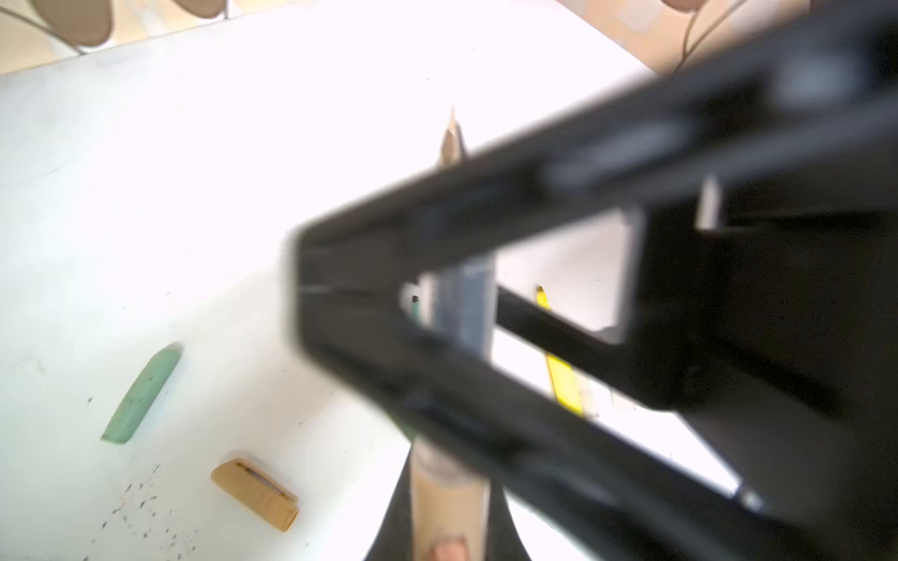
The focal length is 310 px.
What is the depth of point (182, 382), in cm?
22.1
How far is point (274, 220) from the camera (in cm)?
28.5
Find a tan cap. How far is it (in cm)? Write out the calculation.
Position in the image: (255, 496)
Edge pixels: (221, 464), (295, 519)
Size in pixels = √((295 - 221)² + (519 - 464)²) = 92 px
Physical size ≈ 5.8 cm
Distance = focal length · physical size / size in pixels = 310 · 5.8 / 92 = 19.5 cm
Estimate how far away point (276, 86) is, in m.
0.359
